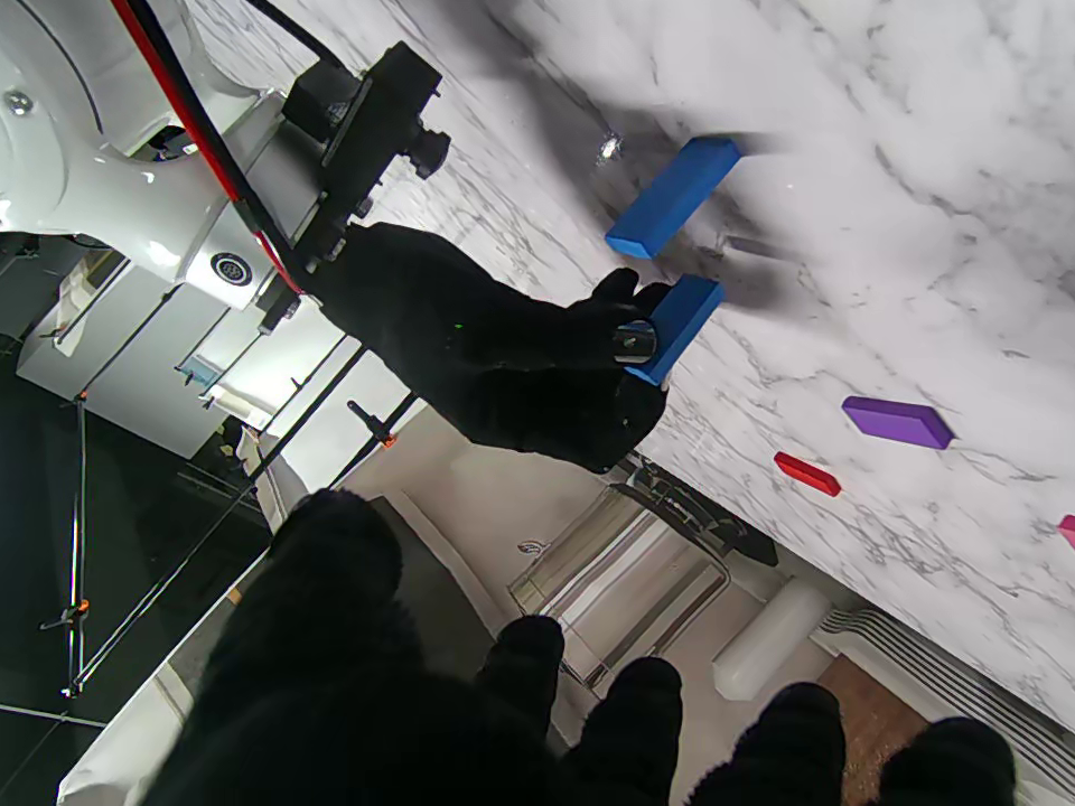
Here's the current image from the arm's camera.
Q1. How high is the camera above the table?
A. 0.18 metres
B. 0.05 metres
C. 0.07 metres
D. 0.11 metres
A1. D

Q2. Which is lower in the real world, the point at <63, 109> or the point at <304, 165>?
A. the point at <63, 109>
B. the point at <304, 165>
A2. B

